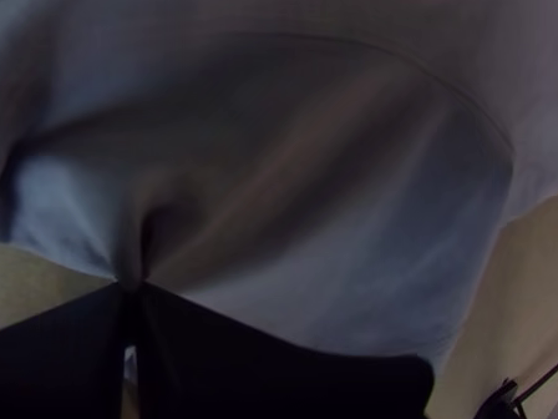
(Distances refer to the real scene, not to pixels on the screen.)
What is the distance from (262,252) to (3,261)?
0.076 metres

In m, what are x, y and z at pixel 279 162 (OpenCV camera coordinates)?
(0.000, -0.013, 0.119)

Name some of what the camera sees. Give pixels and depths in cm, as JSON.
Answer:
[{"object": "cloth", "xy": [259, 124], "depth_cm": 11.3}]

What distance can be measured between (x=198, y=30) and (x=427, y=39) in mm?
80

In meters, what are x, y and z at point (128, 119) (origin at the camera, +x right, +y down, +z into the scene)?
(-0.036, -0.022, 0.099)

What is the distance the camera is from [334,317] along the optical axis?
161 mm

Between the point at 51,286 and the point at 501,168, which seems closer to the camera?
the point at 51,286

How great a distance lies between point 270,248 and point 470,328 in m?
0.143

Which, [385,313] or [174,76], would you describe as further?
[385,313]

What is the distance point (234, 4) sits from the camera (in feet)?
0.328

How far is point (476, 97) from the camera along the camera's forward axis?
0.493 ft

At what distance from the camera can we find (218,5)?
0.323 ft

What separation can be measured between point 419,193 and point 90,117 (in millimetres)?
115

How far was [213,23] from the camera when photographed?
10.0cm

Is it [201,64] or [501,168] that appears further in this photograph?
[501,168]

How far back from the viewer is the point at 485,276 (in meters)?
0.197

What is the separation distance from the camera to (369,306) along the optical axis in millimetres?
166

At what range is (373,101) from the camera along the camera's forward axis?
0.422 feet
